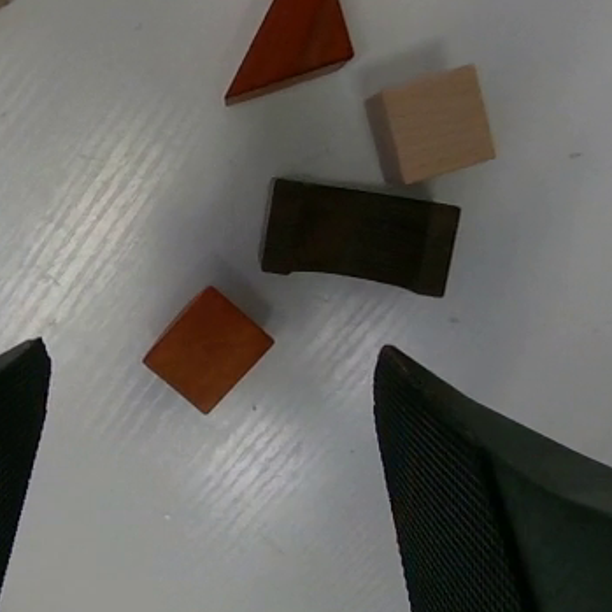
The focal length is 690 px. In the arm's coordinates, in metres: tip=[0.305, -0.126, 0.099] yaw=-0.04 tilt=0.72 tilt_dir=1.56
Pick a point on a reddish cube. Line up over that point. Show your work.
Reddish cube: at (206, 351)
Where the gripper would land: (224, 289)
Gap right in the picture ≈ -0.006 m
Gap up in the picture ≈ -0.021 m
Picture right, in the arm's axes = (cos(yaw), sin(yaw)) = (cos(-0.04), sin(-0.04)) = (0.999, -0.040)
Picture up, in the arm's axes = (-sin(yaw), cos(yaw)) = (0.040, 0.999)
Move = gap right * picture right + gap up * picture up = -0.006 * (0.999, -0.040) + (-0.021) * (0.040, 0.999) = (-0.007, -0.021) m
New position = tip + move = (0.305, -0.126) + (-0.007, -0.021) = (0.298, -0.147) m
Length of the move = sqrt((-0.007)^2 + (-0.021)^2) = 0.022 m
Lined up before the move (within 0.02 m)? 0.022 >= 0.02, so no
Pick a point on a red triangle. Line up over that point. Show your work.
Red triangle: at (293, 21)
Where the gripper would land: (224, 289)
Gap right in the picture ≈ 0.020 m
Gap up in the picture ≈ 0.085 m
Picture right, in the arm's axes = (cos(yaw), sin(yaw)) = (cos(-0.04), sin(-0.04)) = (0.999, -0.040)
Picture up, in the arm's axes = (-sin(yaw), cos(yaw)) = (0.040, 0.999)
Move = gap right * picture right + gap up * picture up = 0.020 * (0.999, -0.040) + 0.085 * (0.040, 0.999) = (0.023, 0.084) m
New position = tip + move = (0.305, -0.126) + (0.023, 0.084) = (0.328, -0.042) m
Length of the move = sqrt(0.023^2 + 0.084^2) = 0.087 m
Lined up before the move (within 0.02 m)? 0.087 >= 0.02, so no
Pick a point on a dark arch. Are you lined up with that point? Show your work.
Dark arch: at (360, 235)
Where the gripper would land: (224, 289)
Gap right in the picture ≈ 0.045 m
Gap up in the picture ≈ 0.019 m
Picture right, in the arm's axes = (cos(yaw), sin(yaw)) = (cos(-0.04), sin(-0.04)) = (0.999, -0.040)
Picture up, in the arm's axes = (-sin(yaw), cos(yaw)) = (0.040, 0.999)
Move = gap right * picture right + gap up * picture up = 0.045 * (0.999, -0.040) + 0.019 * (0.040, 0.999) = (0.046, 0.017) m
New position = tip + move = (0.305, -0.126) + (0.046, 0.017) = (0.351, -0.109) m
Length of the move = sqrt(0.046^2 + 0.017^2) = 0.049 m
Lined up (within 0.02 m)? 0.049 >= 0.02, so no
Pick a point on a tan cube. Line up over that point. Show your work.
Tan cube: at (430, 125)
Where the gripper would land: (224, 289)
Gap right in the picture ≈ 0.063 m
Gap up in the picture ≈ 0.055 m
Picture right, in the arm's axes = (cos(yaw), sin(yaw)) = (cos(-0.04), sin(-0.04)) = (0.999, -0.040)
Picture up, in the arm's axes = (-sin(yaw), cos(yaw)) = (0.040, 0.999)
Move = gap right * picture right + gap up * picture up = 0.063 * (0.999, -0.040) + 0.055 * (0.040, 0.999) = (0.065, 0.052) m
New position = tip + move = (0.305, -0.126) + (0.065, 0.052) = (0.370, -0.074) m
Length of the move = sqrt(0.065^2 + 0.052^2) = 0.083 m
Lined up before the move (within 0.02 m)? 0.083 >= 0.02, so no
